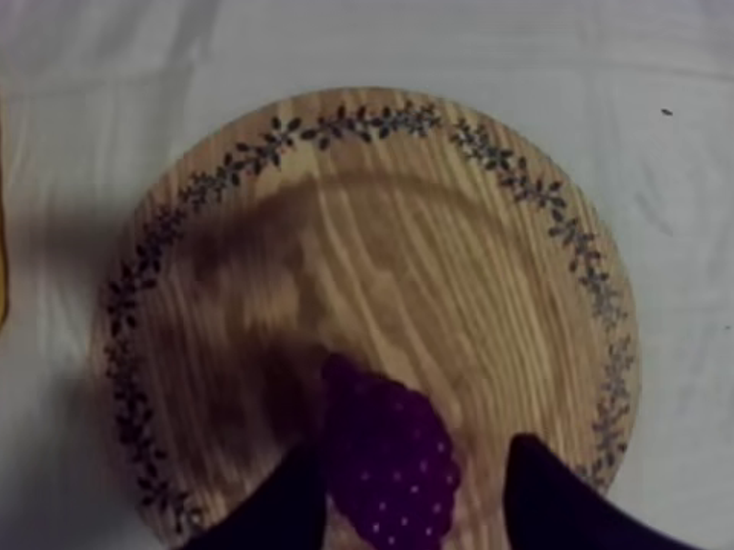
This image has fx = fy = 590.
Estimate the distance between the camera and the board at (395, 248). I need it in millimeters. -> 362
Are the camera and the surface at (630, 184) more than 200 mm apart? Reply YES or NO. -> YES
The grapes at (387, 460) are how far from the camera (millimeters)? -> 302
Can you tell how far the surface at (375, 462) is from the camera (millimeters)? -> 302
